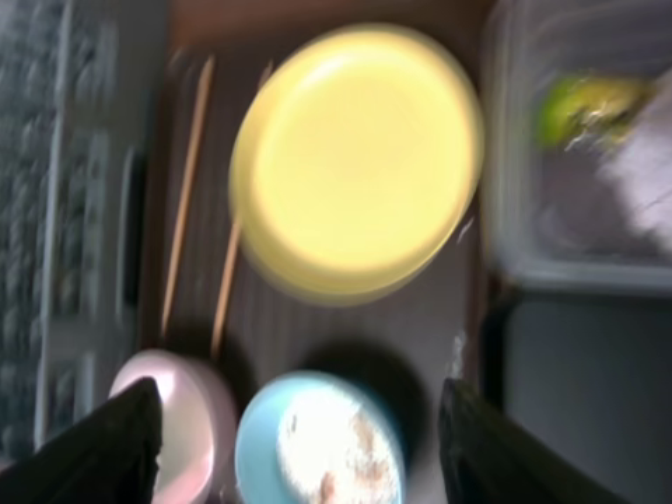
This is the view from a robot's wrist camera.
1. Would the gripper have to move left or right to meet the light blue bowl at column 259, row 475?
left
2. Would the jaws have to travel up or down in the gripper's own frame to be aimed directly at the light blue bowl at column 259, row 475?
down
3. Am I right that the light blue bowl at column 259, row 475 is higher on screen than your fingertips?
no
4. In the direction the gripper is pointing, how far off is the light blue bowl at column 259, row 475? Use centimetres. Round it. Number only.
16
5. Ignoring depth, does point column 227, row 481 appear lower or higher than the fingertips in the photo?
lower
